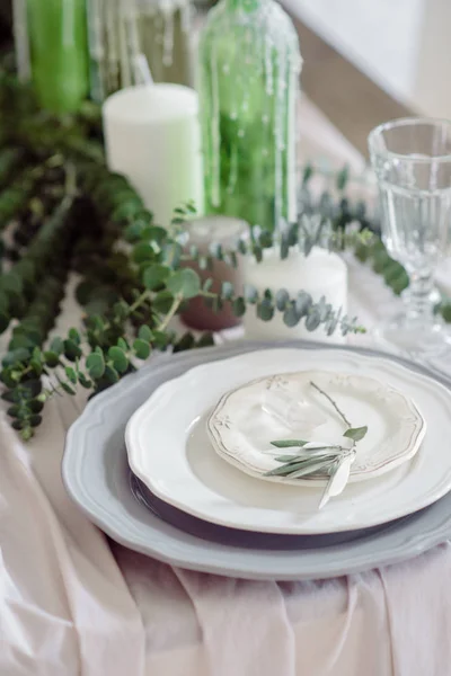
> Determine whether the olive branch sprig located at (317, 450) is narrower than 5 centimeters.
no
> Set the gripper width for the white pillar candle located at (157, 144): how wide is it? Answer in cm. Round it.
Approximately 9 centimeters.
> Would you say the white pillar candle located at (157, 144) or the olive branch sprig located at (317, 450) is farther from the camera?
I'd go with the white pillar candle.
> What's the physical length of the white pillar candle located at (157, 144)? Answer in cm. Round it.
It's about 13 centimeters long.
